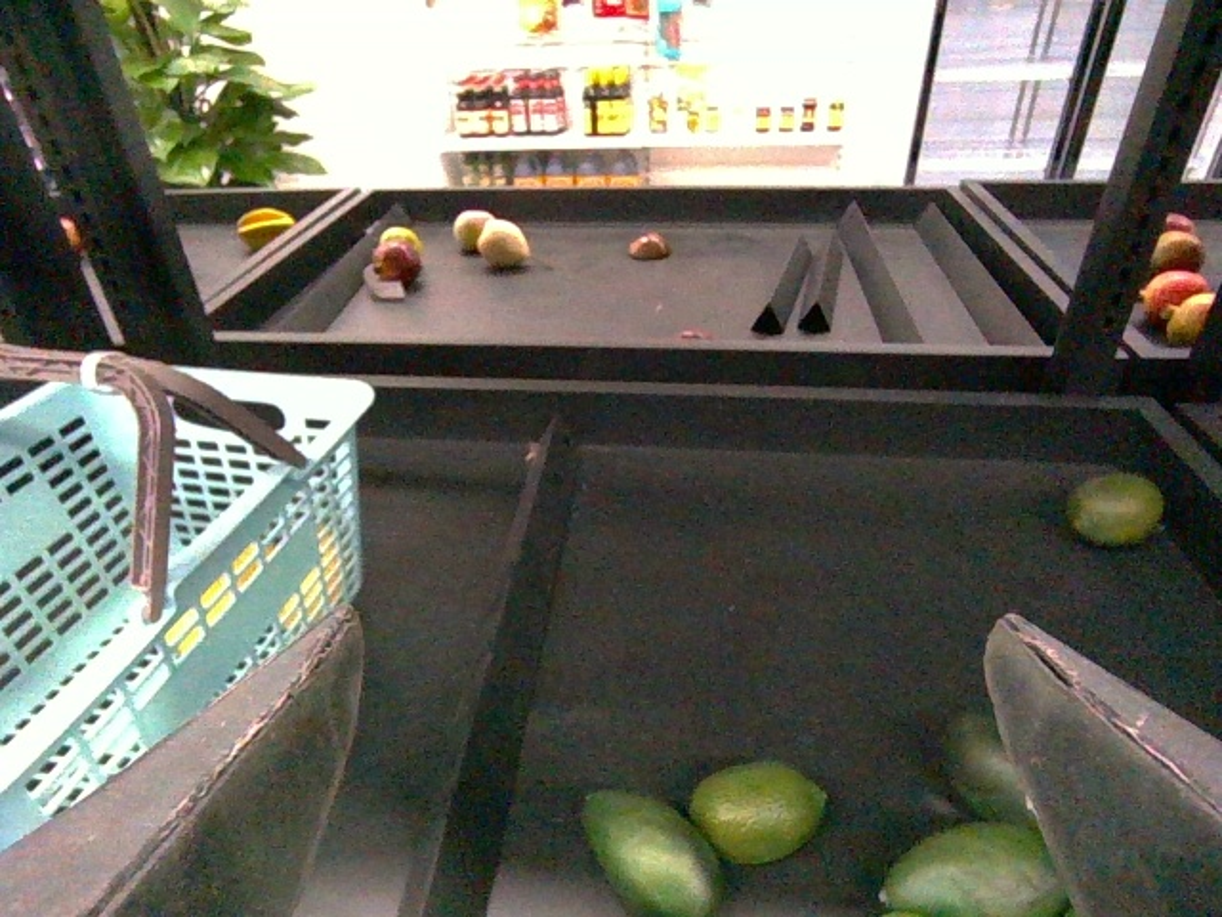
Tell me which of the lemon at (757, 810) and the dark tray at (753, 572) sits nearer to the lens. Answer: the lemon
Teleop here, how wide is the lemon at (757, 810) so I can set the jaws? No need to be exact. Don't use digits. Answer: seven centimetres
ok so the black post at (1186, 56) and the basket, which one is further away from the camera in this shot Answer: the black post
